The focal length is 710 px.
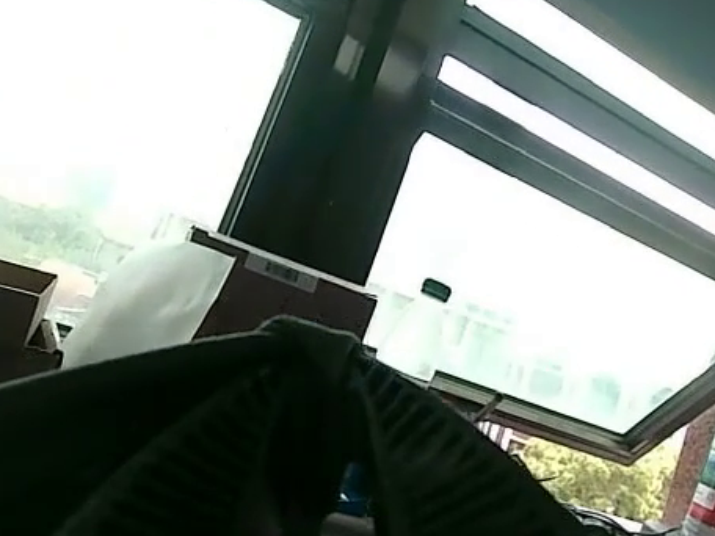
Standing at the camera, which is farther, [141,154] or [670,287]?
[670,287]

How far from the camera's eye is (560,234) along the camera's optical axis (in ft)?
3.368

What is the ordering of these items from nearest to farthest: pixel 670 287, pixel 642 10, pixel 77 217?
pixel 642 10 → pixel 77 217 → pixel 670 287

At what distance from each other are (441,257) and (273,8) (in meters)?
0.402

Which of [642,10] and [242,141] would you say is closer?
[642,10]

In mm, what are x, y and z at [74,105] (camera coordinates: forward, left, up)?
(794, 313, 180)

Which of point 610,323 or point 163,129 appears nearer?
point 163,129

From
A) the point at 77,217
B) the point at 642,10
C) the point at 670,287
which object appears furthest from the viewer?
the point at 670,287

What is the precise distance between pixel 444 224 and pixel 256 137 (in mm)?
291

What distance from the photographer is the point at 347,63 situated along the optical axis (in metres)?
0.802

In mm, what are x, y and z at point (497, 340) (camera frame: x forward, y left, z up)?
(1107, -221, -115)

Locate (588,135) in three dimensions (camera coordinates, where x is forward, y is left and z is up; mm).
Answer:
(919, -304, 174)

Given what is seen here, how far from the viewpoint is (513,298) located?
42.13 inches

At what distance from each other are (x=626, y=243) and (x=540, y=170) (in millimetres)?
227

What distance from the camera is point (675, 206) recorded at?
1017mm

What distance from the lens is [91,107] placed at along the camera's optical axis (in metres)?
0.799

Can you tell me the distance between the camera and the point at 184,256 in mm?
661

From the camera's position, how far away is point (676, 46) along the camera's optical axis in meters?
0.647

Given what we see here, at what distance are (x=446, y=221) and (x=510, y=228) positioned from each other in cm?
10.1

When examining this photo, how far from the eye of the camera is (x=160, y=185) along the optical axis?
833 millimetres

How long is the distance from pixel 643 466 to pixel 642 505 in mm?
72

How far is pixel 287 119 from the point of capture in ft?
2.637

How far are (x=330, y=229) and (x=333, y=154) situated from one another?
8.6 centimetres
